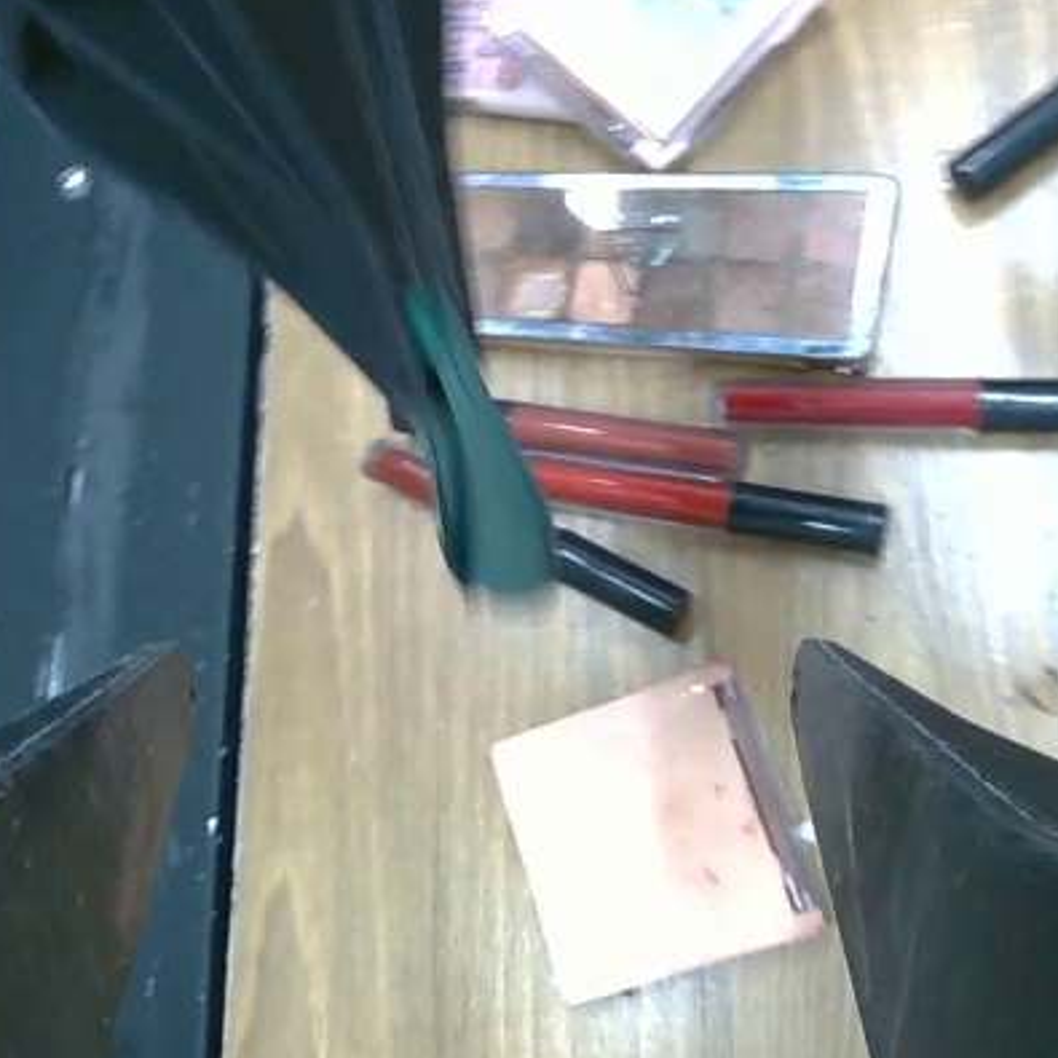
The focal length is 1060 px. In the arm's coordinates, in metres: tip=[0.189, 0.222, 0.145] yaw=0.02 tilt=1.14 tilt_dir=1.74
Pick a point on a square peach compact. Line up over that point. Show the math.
Square peach compact: at (657, 826)
Spot straight below the gripper: (662, 723)
Gap right in the image ≈ -0.002 m
Gap up in the image ≈ -0.024 m
Image right, in the arm's axes = (cos(yaw), sin(yaw)) = (cos(0.02), sin(0.02)) = (1.000, 0.020)
Image up, in the arm's axes = (-sin(yaw), cos(yaw)) = (-0.020, 1.000)
Move = gap right × image right + gap up × image up = -0.002 × (1.000, 0.020) + (-0.024) × (-0.020, 1.000) = (-0.002, -0.024) m
Goal = tip + move = (0.189, 0.222) + (-0.002, -0.024) = (0.187, 0.198) m
Distance to move = √((-0.002)² + (-0.024)²) = 0.024 m
Lined up already (within 0.02 m)? 0.024 ≥ 0.02, so no
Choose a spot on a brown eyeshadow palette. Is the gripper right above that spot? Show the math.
Brown eyeshadow palette: at (716, 263)
Spot straight below the gripper: (662, 723)
Gap right in the image ≈ 0.019 m
Gap up in the image ≈ 0.123 m
Image right, in the arm's axes = (cos(yaw), sin(yaw)) = (cos(0.02), sin(0.02)) = (1.000, 0.020)
Image up, in the arm's axes = (-sin(yaw), cos(yaw)) = (-0.020, 1.000)
Move = gap right × image right + gap up × image up = 0.019 × (1.000, 0.020) + 0.123 × (-0.020, 1.000) = (0.017, 0.123) m
Goal = tip + move = (0.189, 0.222) + (0.017, 0.123) = (0.206, 0.345) m
Distance to move = √(0.017² + 0.123²) = 0.124 m
Lined up (within 0.02 m)? 0.124 ≥ 0.02, so no
